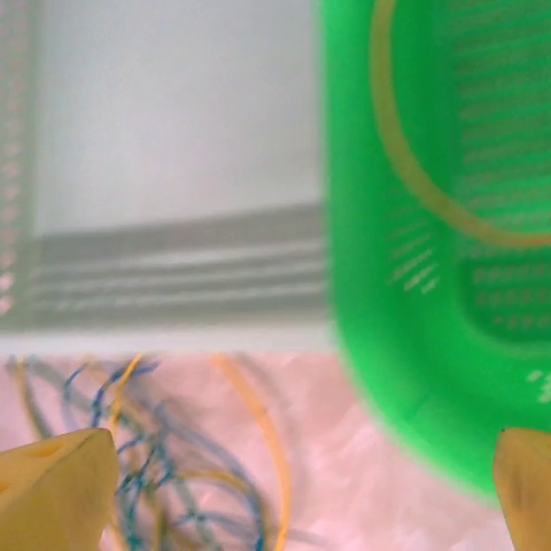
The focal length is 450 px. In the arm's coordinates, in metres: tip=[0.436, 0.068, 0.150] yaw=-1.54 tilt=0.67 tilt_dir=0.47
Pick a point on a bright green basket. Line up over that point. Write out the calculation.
Bright green basket: pixel (395, 344)
Where the gripper would land: (394, 390)
Gap right in the image ≈ 0.013 m
Gap up in the image ≈ 0.022 m
Image right, in the arm's axes = (cos(yaw), sin(yaw)) = (cos(-1.54), sin(-1.54)) = (0.031, -1.000)
Image up, in the arm's axes = (-sin(yaw), cos(yaw)) = (1.000, 0.031)
Move = gap right · image right + gap up · image up = 0.013 · (0.031, -1.000) + 0.022 · (1.000, 0.031) = (0.022, -0.012) m
Target = tip + move = (0.436, 0.068) + (0.022, -0.012) = (0.458, 0.056) m
Length of the move = √(0.022² + (-0.012)²) = 0.025 m
Lined up already (within 0.02 m)? 0.025 ≥ 0.02, so no
